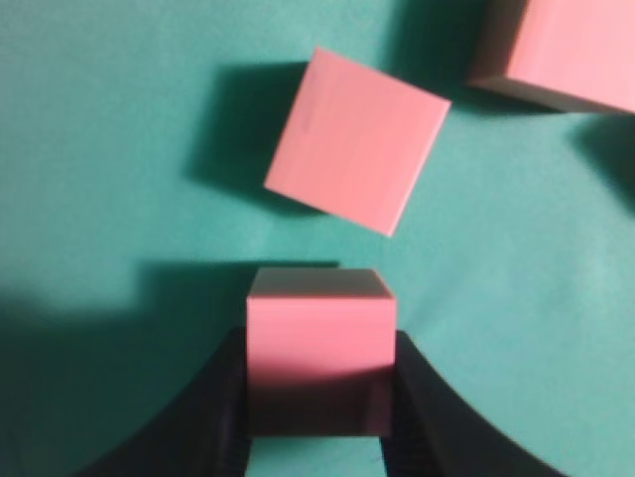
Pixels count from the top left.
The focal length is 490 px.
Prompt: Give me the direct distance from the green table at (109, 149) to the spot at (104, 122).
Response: 7 mm.

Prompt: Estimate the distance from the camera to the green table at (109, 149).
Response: 132 mm.

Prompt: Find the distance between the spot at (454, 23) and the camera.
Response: 126 mm.

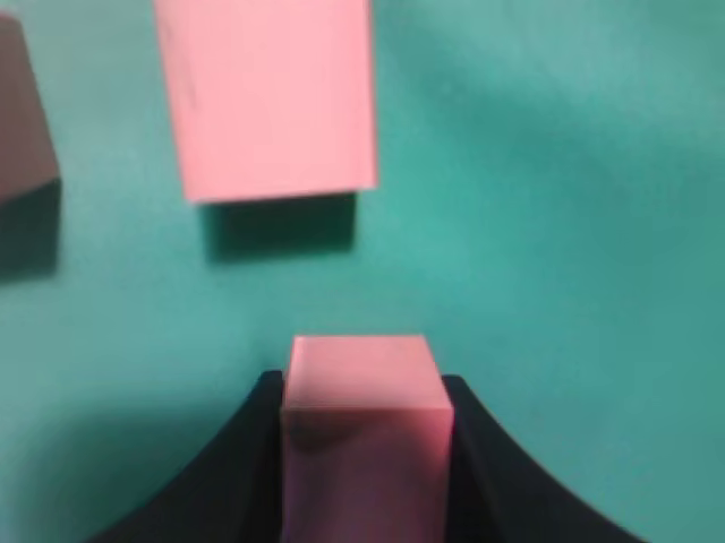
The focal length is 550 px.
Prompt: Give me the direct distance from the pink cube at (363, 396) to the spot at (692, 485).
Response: 111 mm.

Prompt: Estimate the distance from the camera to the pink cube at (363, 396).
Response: 100 mm.

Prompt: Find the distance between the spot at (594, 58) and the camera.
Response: 115 mm.

